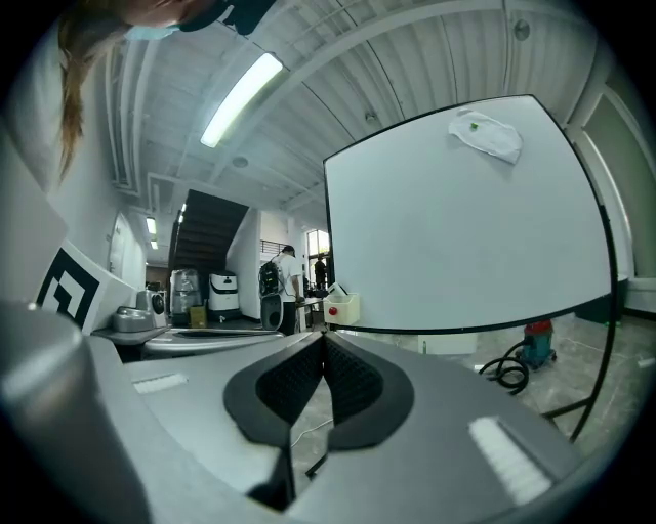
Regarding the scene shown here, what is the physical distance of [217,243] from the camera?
314.8cm

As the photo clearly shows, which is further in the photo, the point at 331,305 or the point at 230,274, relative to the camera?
the point at 230,274

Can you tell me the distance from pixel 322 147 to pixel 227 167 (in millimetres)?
1420

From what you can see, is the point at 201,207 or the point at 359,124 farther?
the point at 201,207

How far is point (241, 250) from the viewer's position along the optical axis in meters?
3.060

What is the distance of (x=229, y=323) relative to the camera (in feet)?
7.381

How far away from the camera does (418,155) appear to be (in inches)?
18.01

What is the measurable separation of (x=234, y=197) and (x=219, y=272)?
5.032 ft

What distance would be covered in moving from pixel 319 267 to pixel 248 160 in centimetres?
294.0

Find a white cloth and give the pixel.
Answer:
(484, 134)

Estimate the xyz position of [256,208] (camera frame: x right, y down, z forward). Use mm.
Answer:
(-1378, -931, 2848)

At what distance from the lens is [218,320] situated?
2274 mm

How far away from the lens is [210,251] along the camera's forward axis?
3135mm

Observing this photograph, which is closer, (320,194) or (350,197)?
(350,197)

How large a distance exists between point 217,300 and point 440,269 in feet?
10.737

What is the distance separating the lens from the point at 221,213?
2.741 meters

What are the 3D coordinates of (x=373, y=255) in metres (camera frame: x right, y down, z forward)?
(0.172, 0.001, 0.540)

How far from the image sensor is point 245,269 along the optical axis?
285.6cm
